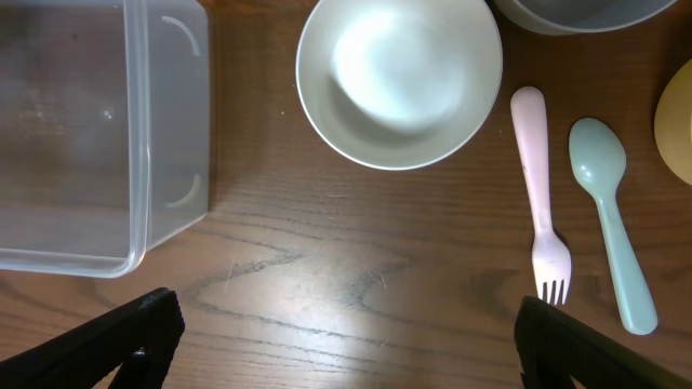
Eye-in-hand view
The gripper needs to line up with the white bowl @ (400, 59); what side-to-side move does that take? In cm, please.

3.9 right

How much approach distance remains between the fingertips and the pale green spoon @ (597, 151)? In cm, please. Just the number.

15.2

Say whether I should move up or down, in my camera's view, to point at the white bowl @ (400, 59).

up

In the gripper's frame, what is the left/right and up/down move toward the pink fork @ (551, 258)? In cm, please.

14.8 right, 7.4 down

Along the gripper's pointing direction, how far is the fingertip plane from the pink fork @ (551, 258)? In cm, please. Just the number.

13.6

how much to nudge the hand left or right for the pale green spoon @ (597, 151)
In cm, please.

16.9 right

